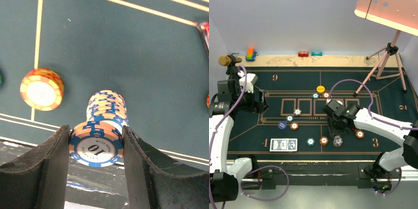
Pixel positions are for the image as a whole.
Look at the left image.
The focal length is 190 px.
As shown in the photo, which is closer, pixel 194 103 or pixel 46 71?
pixel 46 71

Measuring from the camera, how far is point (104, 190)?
300 mm

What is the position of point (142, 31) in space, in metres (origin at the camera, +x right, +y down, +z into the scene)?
(0.033, -0.064, 0.169)

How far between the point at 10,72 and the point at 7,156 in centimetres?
13.9

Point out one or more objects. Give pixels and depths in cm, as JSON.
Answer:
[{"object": "orange chip", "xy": [41, 88], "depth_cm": 18.0}]

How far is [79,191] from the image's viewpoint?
302mm

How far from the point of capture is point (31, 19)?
0.165 metres

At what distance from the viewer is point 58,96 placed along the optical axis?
185 millimetres

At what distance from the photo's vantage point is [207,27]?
0.158 m

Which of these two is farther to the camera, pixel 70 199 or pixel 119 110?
pixel 70 199

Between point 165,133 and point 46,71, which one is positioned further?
point 165,133

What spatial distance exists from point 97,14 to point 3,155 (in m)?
0.231

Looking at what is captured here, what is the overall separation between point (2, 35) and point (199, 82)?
0.198m

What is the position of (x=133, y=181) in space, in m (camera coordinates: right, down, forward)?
(0.016, 0.043, 0.104)

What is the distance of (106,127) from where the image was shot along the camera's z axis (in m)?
0.132

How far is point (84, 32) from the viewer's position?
0.558 feet

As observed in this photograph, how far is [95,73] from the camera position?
7.57 inches

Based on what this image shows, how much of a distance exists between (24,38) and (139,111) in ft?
0.463
